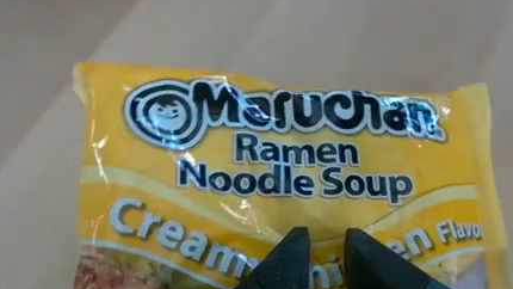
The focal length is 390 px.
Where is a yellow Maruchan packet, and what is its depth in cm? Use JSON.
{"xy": [230, 159], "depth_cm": 11.1}
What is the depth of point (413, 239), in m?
0.11
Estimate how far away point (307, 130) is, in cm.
11.5
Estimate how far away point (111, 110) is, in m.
0.11
